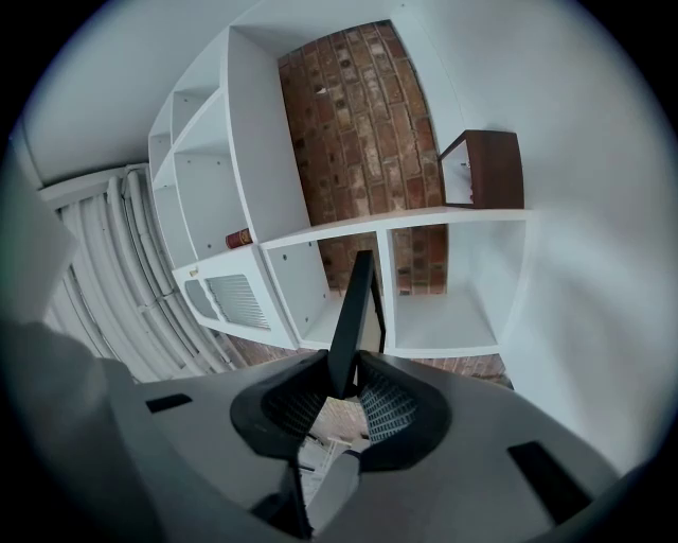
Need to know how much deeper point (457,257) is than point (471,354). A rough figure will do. around 0.14 metres
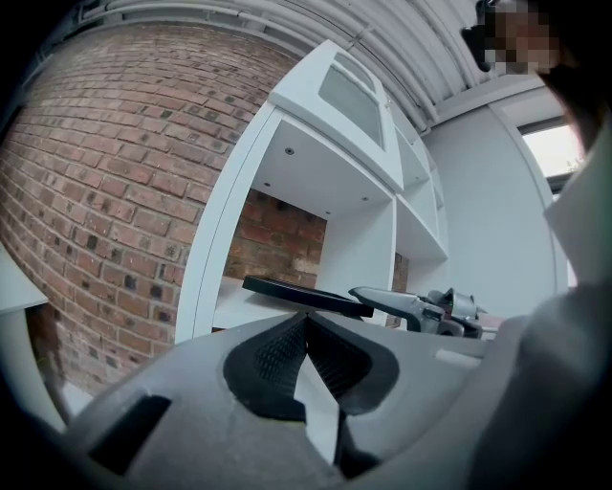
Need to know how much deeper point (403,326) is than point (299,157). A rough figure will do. around 0.52 metres
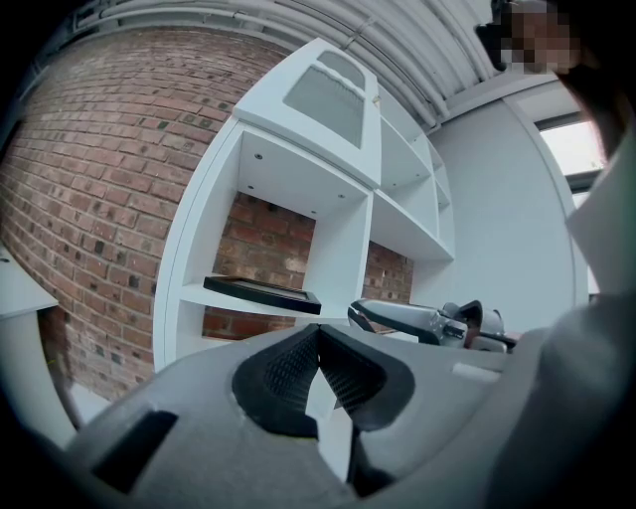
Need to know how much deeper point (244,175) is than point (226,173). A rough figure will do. around 0.10 metres
